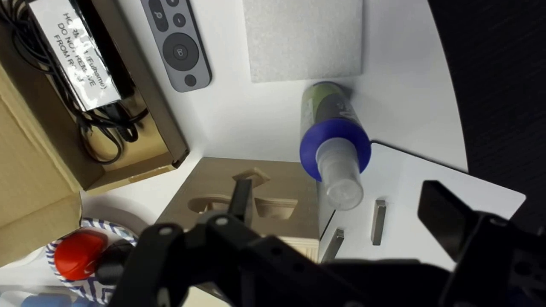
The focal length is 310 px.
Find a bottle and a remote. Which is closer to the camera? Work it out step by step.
Bottle: pixel (334, 146), depth ≈ 20.0 cm
Remote: pixel (169, 14), depth ≈ 31.6 cm
Compare the depths: 20.0 < 31.6
Answer: bottle
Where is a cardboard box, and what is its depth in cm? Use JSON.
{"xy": [48, 171], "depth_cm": 35.1}
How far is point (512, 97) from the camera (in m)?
1.121
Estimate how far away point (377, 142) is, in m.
0.361
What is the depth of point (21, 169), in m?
0.341
